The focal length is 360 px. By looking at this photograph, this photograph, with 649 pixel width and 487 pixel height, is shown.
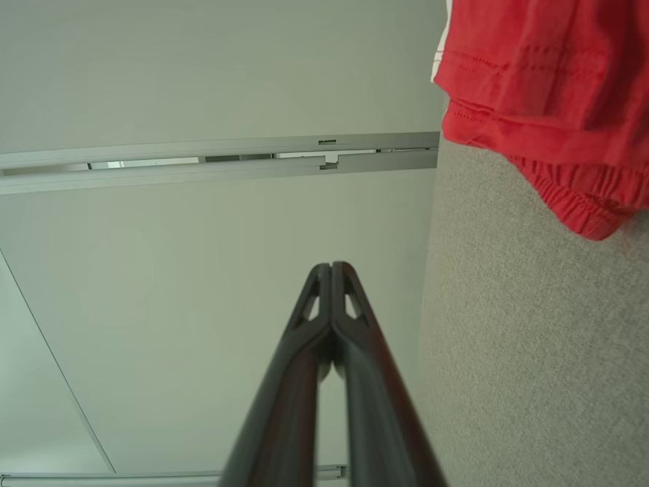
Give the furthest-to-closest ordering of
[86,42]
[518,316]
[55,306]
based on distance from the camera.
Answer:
1. [55,306]
2. [86,42]
3. [518,316]

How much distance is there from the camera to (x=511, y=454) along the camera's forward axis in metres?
0.28

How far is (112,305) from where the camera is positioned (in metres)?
0.77

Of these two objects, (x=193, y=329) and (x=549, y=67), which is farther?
(x=193, y=329)

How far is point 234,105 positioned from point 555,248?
0.54 m

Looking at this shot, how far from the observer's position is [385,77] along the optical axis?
1.969ft

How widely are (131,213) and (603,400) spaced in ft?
2.38

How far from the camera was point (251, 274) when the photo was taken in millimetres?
748

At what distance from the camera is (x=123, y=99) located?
58.3 cm

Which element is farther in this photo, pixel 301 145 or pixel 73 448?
pixel 73 448

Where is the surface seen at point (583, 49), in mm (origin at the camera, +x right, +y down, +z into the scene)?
(77, -58, 104)

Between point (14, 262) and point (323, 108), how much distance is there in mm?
702

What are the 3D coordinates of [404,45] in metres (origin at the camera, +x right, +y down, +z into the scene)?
(0.130, -0.324, 0.581)

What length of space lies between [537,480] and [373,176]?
0.52 metres

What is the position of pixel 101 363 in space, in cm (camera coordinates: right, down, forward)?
(-53.9, 29.1, 84.9)

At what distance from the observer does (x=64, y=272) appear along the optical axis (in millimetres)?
727

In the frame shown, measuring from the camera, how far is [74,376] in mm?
866

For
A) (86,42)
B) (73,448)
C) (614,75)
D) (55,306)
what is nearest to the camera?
(614,75)

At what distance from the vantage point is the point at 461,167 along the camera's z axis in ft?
1.05

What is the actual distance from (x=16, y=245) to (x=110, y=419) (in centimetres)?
53.4

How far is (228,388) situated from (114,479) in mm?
572

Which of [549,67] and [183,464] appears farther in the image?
[183,464]

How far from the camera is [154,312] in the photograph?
78.1 centimetres
